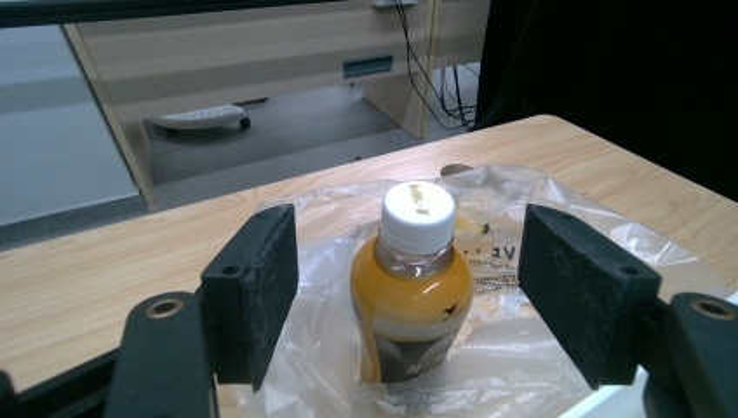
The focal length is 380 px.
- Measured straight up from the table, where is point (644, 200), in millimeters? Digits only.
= 0
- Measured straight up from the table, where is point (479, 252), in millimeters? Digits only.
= 24
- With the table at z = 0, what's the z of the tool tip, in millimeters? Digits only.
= 180
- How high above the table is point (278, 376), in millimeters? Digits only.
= 73
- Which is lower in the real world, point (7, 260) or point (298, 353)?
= point (7, 260)
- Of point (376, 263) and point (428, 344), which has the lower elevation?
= point (428, 344)
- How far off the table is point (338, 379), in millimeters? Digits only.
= 63
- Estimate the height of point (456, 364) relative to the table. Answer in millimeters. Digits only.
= 94
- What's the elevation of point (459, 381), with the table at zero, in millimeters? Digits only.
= 90
